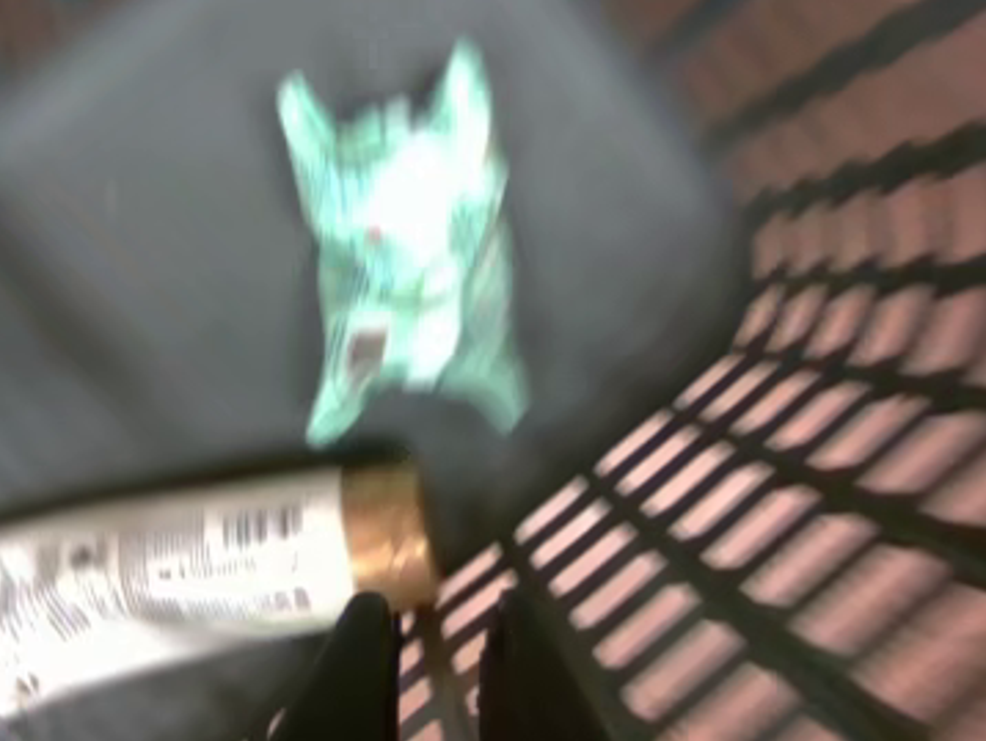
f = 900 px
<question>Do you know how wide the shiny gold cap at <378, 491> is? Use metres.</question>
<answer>Approximately 0.025 m</answer>
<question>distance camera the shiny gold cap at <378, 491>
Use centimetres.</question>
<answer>Approximately 28.9 cm</answer>
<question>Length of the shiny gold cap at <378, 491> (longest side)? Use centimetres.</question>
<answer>Approximately 4.6 cm</answer>
